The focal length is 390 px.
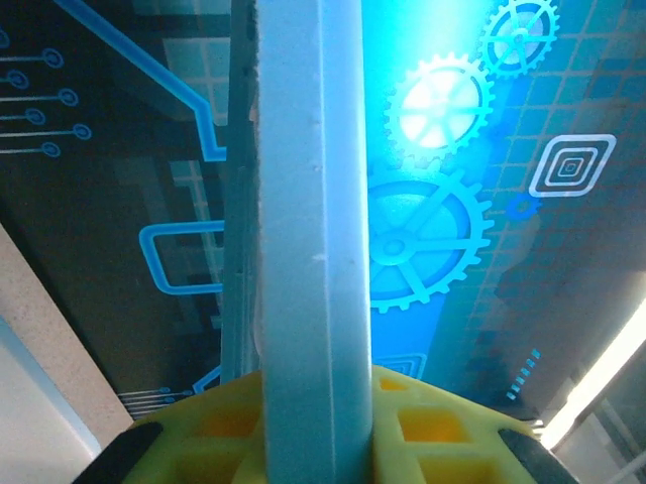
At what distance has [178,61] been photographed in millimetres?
380

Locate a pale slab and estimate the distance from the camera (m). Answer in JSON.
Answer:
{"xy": [308, 202], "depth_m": 0.055}

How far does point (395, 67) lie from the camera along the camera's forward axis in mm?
406

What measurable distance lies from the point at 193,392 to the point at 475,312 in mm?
551

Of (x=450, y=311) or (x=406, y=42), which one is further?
(x=450, y=311)

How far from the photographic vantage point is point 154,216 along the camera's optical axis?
491 mm

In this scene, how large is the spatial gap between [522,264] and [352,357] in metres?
0.644

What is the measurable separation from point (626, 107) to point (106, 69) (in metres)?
0.574

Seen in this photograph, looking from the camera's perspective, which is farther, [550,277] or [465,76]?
[550,277]

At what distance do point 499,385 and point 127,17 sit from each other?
91.9cm

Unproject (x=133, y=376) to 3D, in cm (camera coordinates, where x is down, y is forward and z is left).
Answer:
(24.5, 70.5, 34.2)

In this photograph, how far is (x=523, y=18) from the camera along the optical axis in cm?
38.6

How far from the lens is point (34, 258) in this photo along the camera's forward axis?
1.669 ft

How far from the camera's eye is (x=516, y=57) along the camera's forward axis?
41.0 cm

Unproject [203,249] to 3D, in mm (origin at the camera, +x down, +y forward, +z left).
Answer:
(11, 533, 162)

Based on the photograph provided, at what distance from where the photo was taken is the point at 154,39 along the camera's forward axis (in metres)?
0.367

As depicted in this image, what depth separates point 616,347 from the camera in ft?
2.648

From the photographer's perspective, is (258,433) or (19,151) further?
(19,151)
